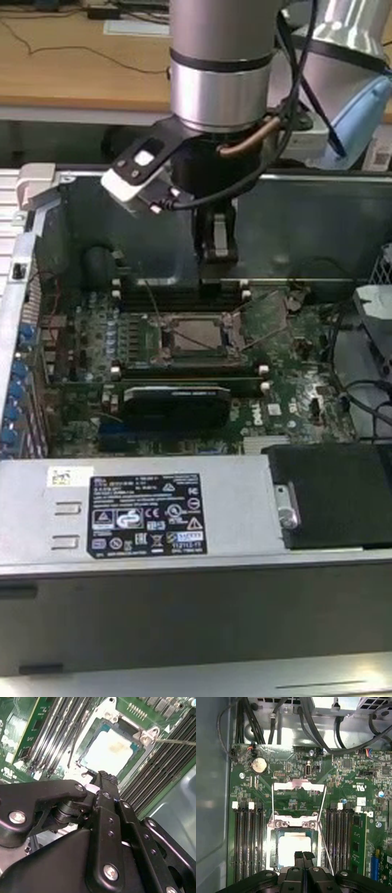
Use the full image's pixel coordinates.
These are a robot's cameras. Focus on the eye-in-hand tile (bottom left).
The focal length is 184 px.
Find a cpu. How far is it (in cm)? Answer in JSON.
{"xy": [106, 753], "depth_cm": 20.1}
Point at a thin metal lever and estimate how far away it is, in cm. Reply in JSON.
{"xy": [180, 741], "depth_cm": 19.4}
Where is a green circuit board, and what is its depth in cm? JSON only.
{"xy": [0, 749], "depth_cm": 21.5}
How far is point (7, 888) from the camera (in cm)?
5.0
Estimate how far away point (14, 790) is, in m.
0.081
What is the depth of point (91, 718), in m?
0.190
